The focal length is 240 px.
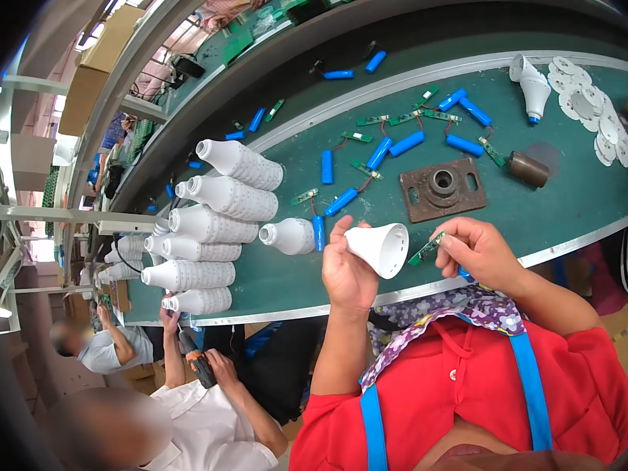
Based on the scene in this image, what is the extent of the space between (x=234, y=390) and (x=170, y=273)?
422 mm

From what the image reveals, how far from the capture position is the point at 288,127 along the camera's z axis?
0.50m

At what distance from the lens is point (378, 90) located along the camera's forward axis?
16.11 inches

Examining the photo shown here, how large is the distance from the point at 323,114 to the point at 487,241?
401mm

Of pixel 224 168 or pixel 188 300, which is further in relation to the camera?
pixel 188 300

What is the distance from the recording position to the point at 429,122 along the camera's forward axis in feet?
1.18

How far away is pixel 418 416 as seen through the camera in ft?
0.52

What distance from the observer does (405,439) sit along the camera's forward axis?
0.14 m

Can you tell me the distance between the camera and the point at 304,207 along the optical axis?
475 millimetres

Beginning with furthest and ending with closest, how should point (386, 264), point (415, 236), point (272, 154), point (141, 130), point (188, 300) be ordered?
point (141, 130) > point (272, 154) > point (188, 300) > point (415, 236) > point (386, 264)

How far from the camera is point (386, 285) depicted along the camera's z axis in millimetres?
389

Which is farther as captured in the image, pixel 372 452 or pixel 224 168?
pixel 224 168

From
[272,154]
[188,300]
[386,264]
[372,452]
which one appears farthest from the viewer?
[272,154]

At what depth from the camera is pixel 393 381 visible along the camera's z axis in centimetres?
20.4

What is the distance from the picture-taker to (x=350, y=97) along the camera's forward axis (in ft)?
1.44

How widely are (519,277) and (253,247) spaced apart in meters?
0.50

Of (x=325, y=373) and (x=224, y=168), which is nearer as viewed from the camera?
(x=325, y=373)

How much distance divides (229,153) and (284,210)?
174 millimetres

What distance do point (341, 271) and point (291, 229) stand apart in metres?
0.15

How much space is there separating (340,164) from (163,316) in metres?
0.69

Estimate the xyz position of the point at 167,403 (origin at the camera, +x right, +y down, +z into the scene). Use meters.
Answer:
(-0.476, 0.511, 0.511)

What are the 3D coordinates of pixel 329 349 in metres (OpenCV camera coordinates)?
(0.020, 0.157, 0.306)

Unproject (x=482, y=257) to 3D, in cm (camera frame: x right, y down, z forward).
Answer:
(17.6, 2.2, 20.9)
